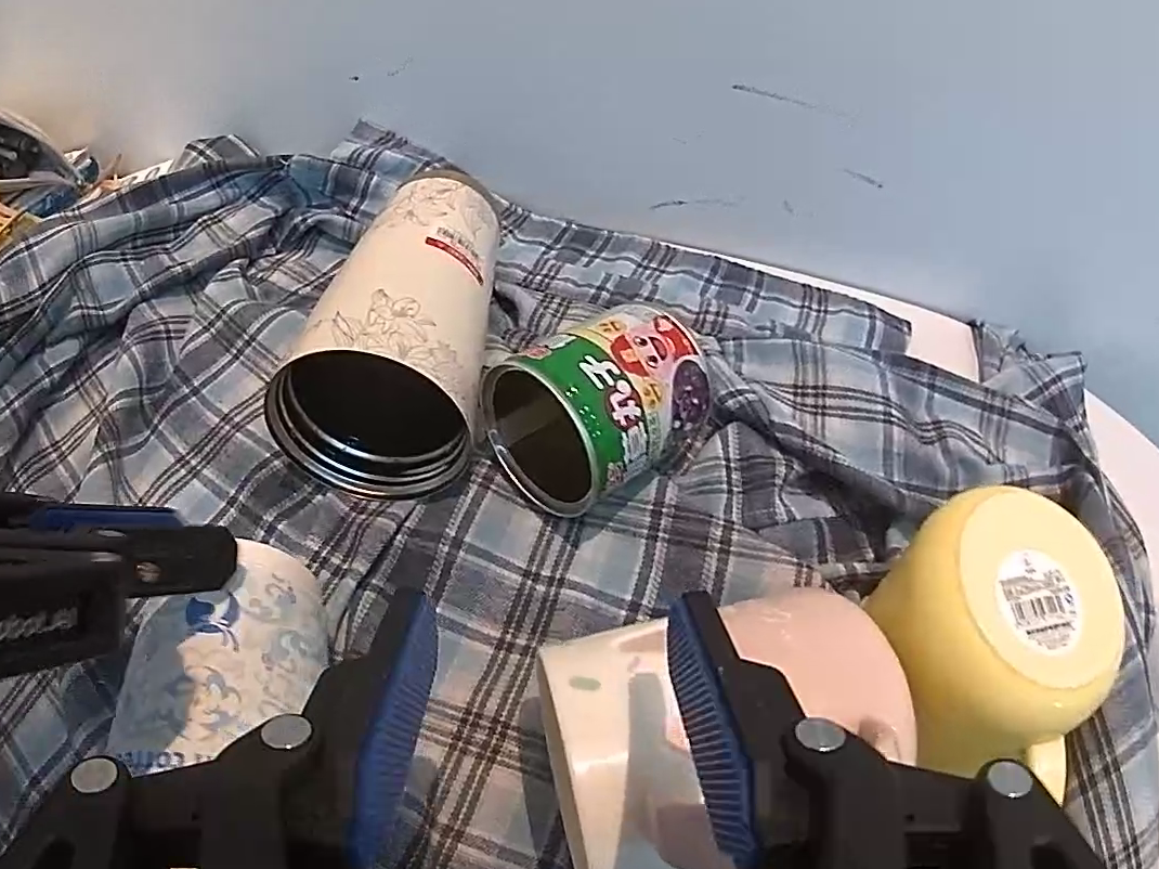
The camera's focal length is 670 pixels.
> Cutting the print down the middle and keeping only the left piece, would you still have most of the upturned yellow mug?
no
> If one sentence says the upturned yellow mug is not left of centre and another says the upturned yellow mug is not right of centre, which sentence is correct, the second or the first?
the first
